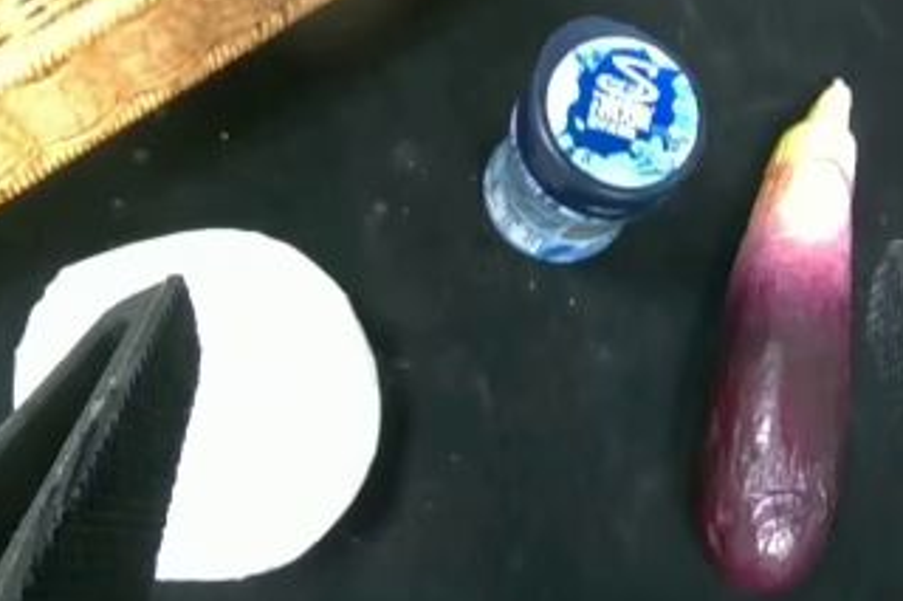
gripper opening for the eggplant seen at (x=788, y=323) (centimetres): 4
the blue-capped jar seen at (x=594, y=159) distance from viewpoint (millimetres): 227
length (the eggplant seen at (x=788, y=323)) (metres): 0.16
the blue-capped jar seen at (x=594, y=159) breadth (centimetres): 5
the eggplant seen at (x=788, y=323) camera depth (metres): 0.27
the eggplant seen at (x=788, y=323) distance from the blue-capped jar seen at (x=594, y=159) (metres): 0.09
